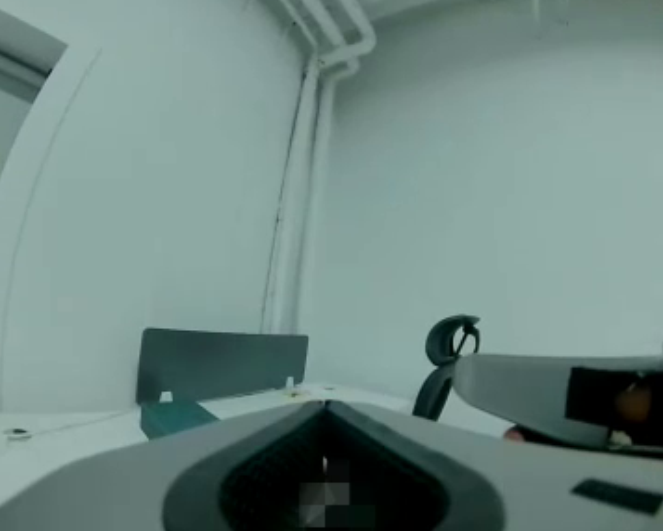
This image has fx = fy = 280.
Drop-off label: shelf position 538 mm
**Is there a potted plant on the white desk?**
No

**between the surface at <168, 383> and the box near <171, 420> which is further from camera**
the surface at <168, 383>

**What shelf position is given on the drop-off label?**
538 mm

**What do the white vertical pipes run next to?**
The white pipes run along the walls at the corner of the room.

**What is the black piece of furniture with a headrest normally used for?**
Sitting on

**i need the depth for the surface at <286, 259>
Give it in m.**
1.33 m

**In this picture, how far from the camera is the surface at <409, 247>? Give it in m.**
1.35 m

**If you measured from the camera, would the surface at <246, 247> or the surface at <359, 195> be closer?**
the surface at <246, 247>

